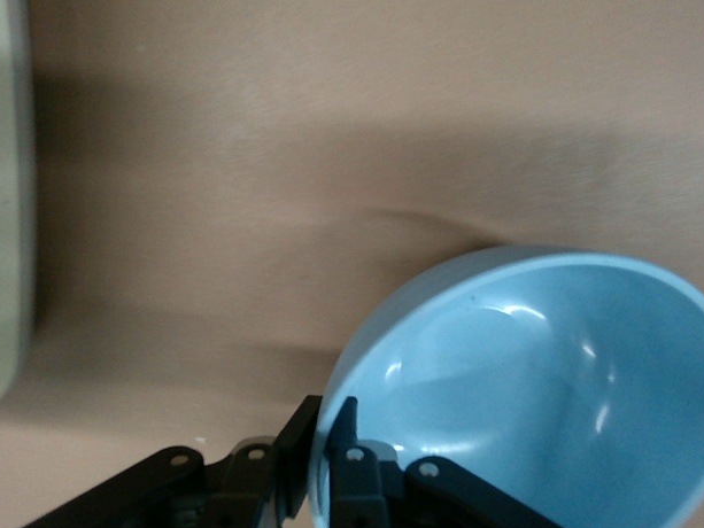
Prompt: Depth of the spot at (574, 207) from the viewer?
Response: 6.7 inches

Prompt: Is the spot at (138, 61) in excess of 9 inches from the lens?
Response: nope

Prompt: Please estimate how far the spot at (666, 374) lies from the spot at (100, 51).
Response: 9.1 inches

